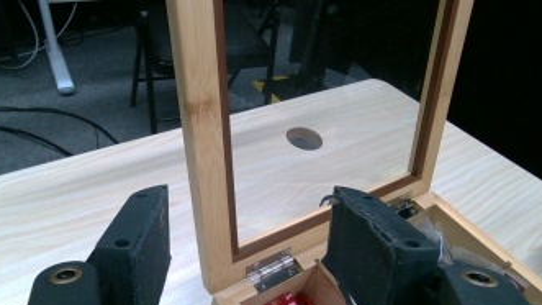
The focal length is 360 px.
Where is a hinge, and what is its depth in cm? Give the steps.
Position in the image: (277, 268)
Edges: (267, 257), (279, 282)
Span in the image = √((279 - 267)² + (282 - 257)²) = 28 px
True span ≈ 1.9 cm
Distance from the camera = focal length · true span / span in the image = 360 · 1.9 / 28 = 24.4 cm
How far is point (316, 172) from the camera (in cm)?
24.8
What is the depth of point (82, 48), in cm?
187.2
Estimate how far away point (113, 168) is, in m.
0.402
